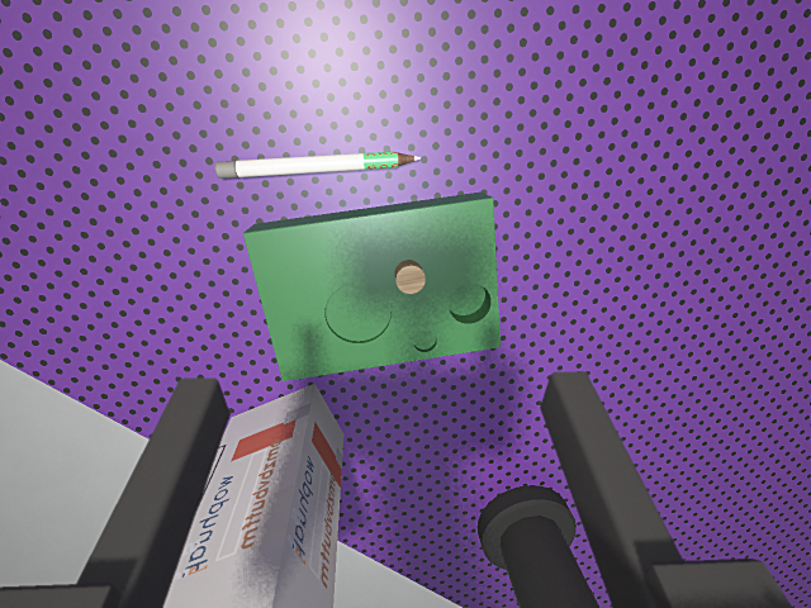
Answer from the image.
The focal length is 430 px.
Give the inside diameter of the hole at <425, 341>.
approximately 1.6 centimeters
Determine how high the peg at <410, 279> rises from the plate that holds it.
approximately 1.4 centimeters
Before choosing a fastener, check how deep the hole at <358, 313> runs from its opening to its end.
approximately 0.4 centimeters
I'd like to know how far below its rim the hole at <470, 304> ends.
approximately 1.5 centimeters
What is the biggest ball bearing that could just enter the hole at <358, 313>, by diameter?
approximately 4.4 centimeters
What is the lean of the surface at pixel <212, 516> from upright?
approximately 0 deg
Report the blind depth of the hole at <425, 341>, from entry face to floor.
approximately 0.4 centimeters
